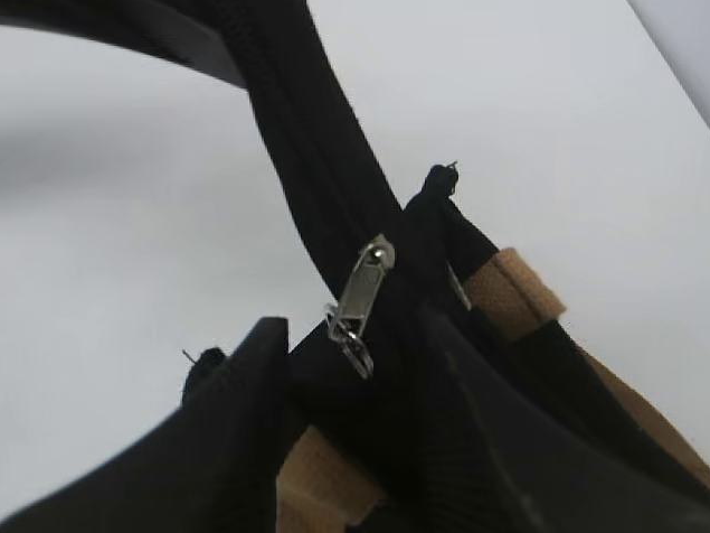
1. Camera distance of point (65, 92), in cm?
39.0 cm
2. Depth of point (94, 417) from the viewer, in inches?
12.3 in
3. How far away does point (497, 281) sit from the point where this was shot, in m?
0.188 m
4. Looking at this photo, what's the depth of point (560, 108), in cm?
41.4 cm
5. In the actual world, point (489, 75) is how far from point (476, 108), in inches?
1.3 in
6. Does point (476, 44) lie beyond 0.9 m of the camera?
no
